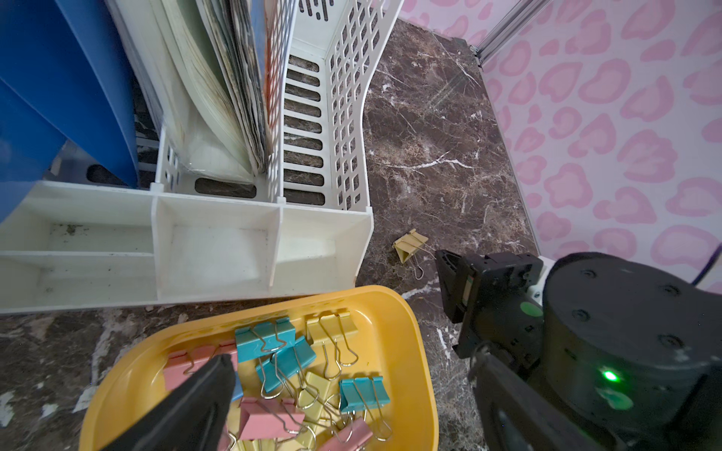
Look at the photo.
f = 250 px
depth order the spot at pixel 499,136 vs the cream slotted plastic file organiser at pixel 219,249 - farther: The spot at pixel 499,136
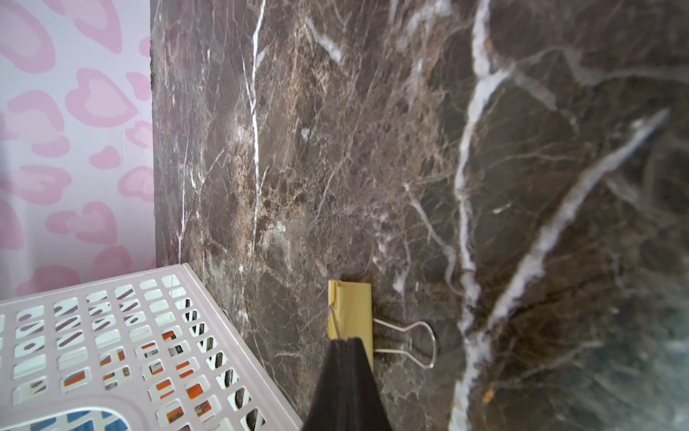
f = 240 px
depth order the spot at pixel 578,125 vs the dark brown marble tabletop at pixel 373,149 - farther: The dark brown marble tabletop at pixel 373,149
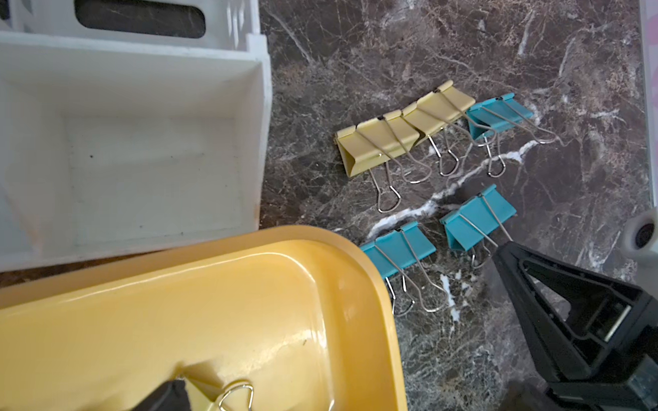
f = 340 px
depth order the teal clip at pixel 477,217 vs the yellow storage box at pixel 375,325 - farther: The teal clip
